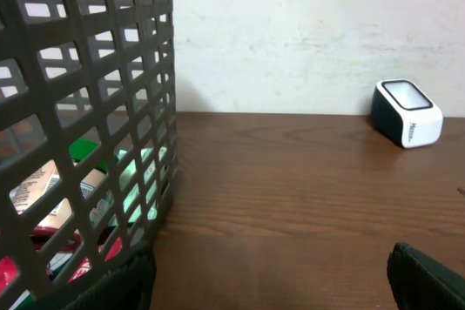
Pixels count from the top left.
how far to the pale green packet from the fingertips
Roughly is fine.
168 mm.

